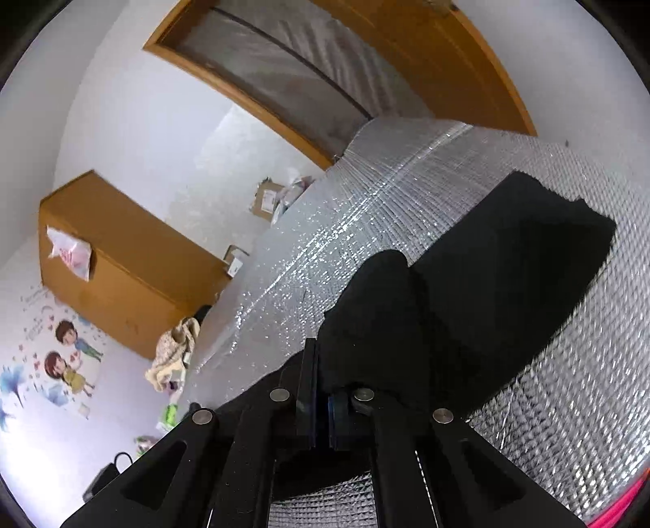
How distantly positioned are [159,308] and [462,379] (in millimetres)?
1505

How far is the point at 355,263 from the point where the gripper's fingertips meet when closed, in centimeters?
14.4

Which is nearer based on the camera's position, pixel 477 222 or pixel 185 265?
pixel 477 222

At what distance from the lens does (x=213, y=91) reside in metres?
1.010

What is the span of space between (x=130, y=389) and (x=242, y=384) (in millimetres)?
1756

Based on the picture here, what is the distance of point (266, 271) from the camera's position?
494 millimetres

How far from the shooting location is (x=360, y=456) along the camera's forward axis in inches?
5.11

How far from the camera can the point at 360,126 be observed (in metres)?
1.446

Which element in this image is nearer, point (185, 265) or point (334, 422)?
point (334, 422)

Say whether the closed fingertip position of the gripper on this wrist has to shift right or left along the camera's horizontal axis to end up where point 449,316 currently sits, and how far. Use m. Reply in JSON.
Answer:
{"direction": "right", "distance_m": 0.077}

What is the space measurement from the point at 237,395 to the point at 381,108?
68.65 inches

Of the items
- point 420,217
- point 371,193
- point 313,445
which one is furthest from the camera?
point 371,193

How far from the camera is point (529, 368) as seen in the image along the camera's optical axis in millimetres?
86

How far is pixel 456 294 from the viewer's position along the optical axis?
0.481 ft

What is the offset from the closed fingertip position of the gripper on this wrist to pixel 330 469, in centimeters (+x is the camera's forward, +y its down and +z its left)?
(0.8, 9.6, -0.3)

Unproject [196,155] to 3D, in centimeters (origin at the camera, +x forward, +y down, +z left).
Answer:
(124.3, -74.7, 76.9)

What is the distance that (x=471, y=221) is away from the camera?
6.43 inches

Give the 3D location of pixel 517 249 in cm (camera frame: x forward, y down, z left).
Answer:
(12.1, -1.8, -12.0)

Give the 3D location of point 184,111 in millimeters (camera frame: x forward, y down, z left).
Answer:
(1054, -982, 816)

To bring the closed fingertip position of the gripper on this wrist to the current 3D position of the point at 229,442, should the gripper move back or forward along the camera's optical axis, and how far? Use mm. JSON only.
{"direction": "back", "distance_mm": 69}

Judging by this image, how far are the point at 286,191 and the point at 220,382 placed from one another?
109.7cm

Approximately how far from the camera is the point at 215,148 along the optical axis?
48.59 inches

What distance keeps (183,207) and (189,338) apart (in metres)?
0.919

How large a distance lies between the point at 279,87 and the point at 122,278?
4.854ft

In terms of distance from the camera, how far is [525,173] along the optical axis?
13.5 cm

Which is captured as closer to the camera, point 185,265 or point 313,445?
point 313,445

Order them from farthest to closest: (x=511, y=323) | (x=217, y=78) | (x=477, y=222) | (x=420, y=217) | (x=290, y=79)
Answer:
1. (x=290, y=79)
2. (x=217, y=78)
3. (x=420, y=217)
4. (x=477, y=222)
5. (x=511, y=323)
